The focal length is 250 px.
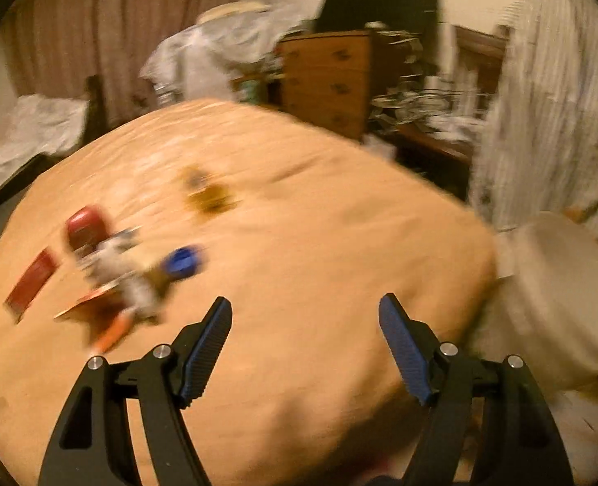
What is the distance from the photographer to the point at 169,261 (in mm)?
243

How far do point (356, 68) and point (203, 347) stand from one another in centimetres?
123.6

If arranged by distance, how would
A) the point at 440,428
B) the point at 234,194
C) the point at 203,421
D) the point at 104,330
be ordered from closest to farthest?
the point at 440,428 → the point at 203,421 → the point at 104,330 → the point at 234,194

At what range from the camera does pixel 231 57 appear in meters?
1.383

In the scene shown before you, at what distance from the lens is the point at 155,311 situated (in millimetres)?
202

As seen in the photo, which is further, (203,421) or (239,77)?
(239,77)

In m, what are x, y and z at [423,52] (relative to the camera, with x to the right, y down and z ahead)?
(0.652, -1.001, 0.907)

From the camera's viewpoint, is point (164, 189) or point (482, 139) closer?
point (164, 189)

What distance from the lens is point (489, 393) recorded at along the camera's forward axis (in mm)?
53

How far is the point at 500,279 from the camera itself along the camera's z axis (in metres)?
0.207

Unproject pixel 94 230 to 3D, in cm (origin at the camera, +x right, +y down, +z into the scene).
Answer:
(-26.9, -1.3, 24.6)

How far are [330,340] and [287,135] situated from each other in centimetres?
43.5

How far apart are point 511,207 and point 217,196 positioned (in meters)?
0.737

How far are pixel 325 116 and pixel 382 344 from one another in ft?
4.478

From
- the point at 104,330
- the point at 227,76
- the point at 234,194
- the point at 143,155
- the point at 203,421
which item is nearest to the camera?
the point at 203,421

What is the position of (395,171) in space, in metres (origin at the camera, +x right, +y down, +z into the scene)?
(0.148, -0.111, 0.354)

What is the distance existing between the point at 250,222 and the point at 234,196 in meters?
0.068

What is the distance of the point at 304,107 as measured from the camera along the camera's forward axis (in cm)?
141.3

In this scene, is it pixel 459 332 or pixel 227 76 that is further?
pixel 227 76

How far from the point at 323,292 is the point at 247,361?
0.087m

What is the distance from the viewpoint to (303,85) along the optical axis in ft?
4.298

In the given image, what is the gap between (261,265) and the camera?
0.241 meters

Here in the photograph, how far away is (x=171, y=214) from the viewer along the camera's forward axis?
1.055 feet
